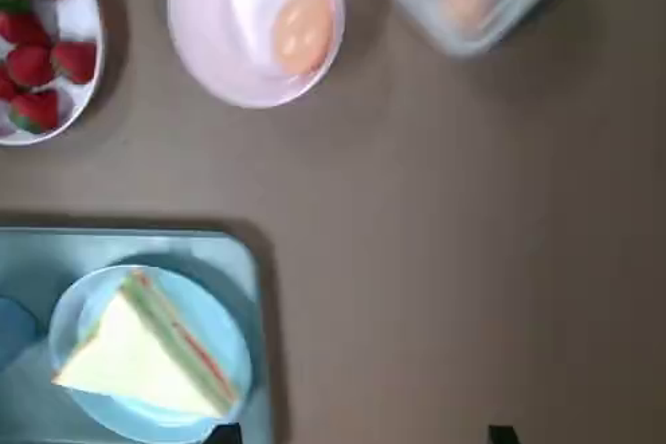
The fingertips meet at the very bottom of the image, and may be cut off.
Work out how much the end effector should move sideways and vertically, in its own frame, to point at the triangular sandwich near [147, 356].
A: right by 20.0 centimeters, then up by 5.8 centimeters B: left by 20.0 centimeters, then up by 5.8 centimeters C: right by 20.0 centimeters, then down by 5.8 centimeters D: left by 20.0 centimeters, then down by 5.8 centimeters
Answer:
D
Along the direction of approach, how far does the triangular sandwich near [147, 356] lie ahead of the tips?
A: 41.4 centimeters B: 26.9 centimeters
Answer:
B
